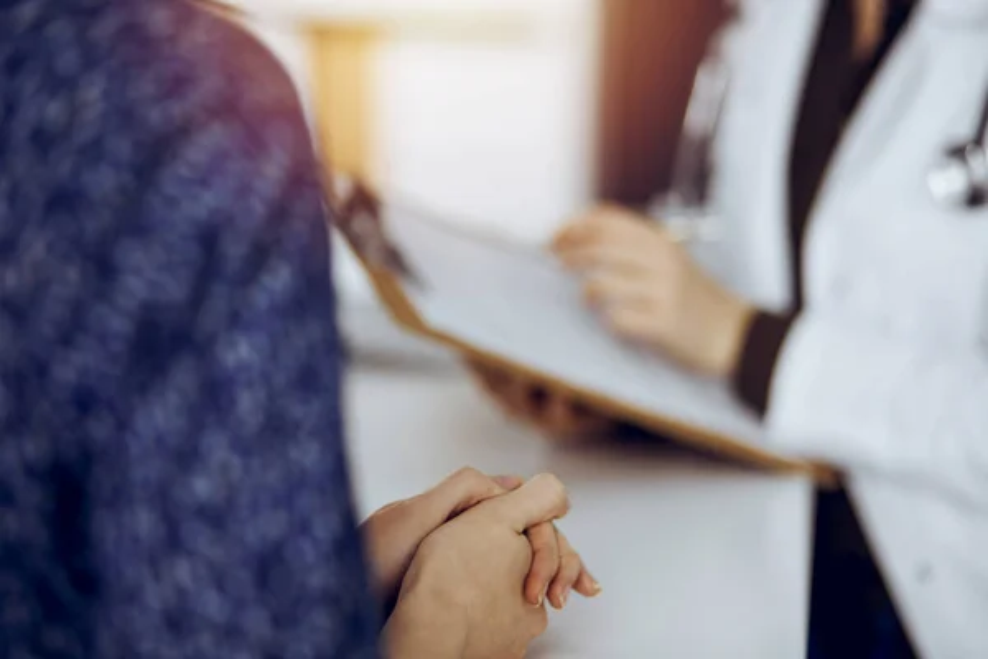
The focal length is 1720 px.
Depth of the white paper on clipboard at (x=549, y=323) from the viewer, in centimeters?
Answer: 102.9 centimeters
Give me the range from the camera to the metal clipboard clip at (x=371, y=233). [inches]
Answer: 37.6 inches
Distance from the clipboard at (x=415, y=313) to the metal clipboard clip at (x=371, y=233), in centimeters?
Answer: 5.3 centimeters
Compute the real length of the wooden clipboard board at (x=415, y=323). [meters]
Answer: 0.308 meters
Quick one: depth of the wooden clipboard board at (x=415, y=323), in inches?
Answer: 37.4 inches
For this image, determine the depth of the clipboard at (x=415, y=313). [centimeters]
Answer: 94.3 centimeters
